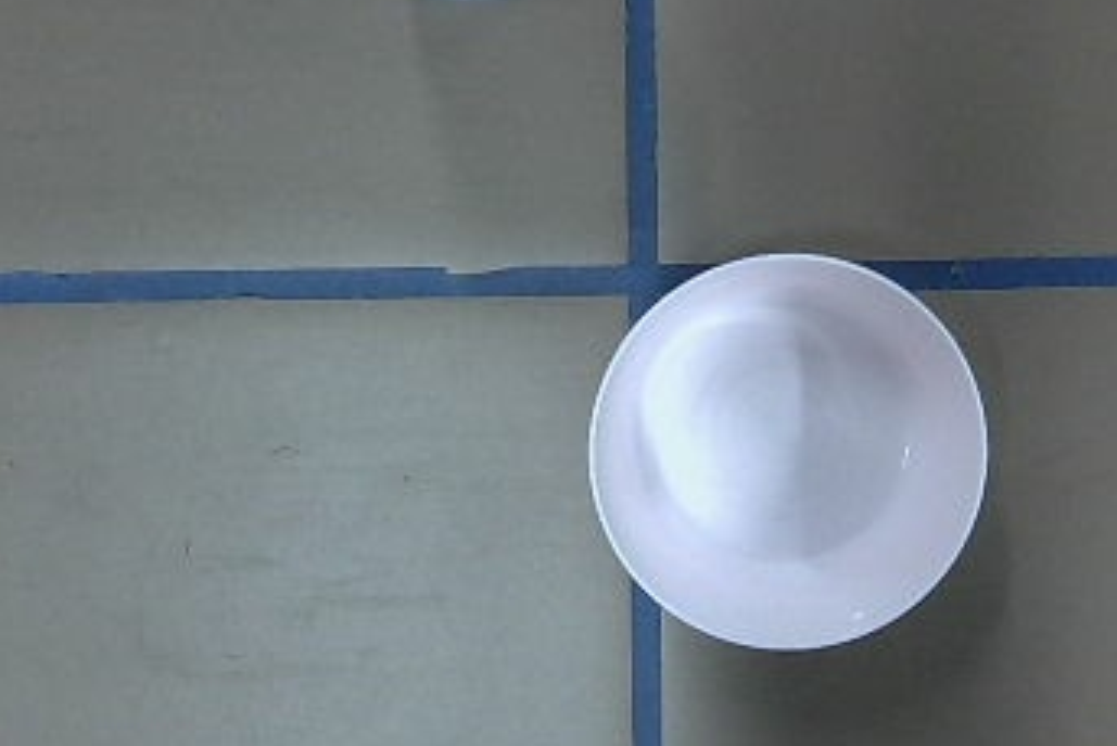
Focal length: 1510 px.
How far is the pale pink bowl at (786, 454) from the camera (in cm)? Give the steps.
Real size ≈ 12.0 cm
Opposite edges: (591, 452), (988, 452)
Size in pixels = 988 − 591 = 397 px
Depth = focal length × real size / size in pixels = 1510 × 12.0 / 397 = 45.6 cm
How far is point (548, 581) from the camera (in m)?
0.501
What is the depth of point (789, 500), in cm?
49.7
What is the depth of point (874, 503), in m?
0.493
